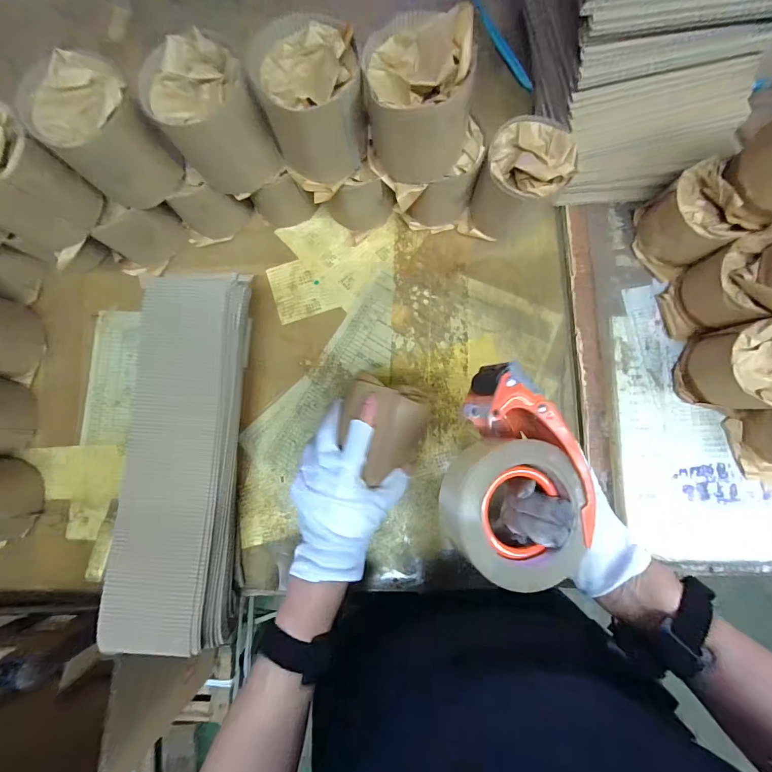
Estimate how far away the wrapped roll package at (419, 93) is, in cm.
37.1
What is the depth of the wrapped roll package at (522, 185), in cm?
46.0
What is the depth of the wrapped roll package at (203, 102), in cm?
38.6
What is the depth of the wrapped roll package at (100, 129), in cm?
39.0
